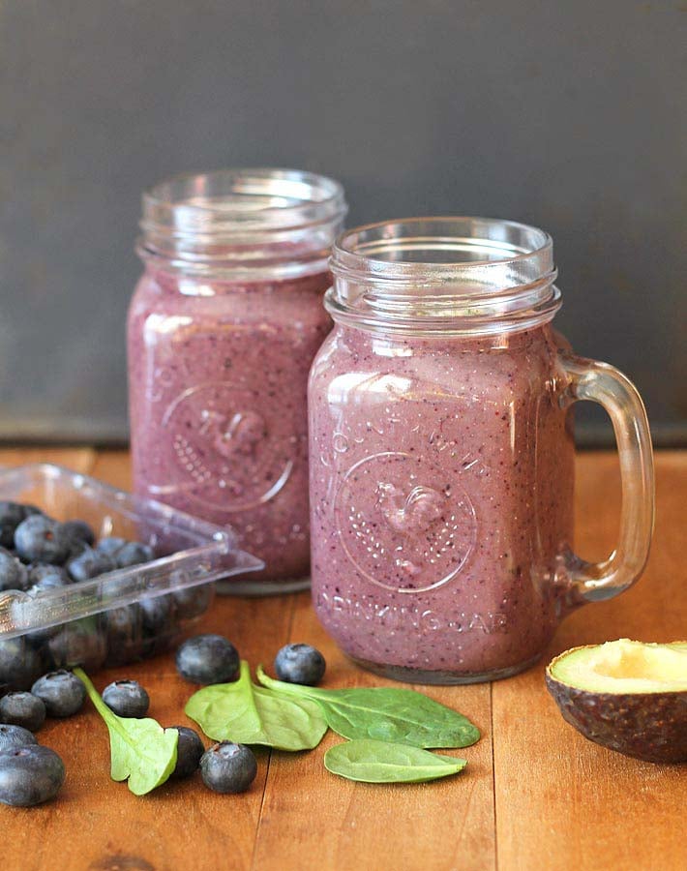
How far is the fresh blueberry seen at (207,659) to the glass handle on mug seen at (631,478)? 5.5 inches
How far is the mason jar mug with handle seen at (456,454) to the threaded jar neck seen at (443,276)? 2.0 inches
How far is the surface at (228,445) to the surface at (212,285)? 2.1 inches
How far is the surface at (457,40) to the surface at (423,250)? 5.8 inches
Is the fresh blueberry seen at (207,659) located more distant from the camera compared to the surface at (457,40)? No
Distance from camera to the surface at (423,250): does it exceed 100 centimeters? No
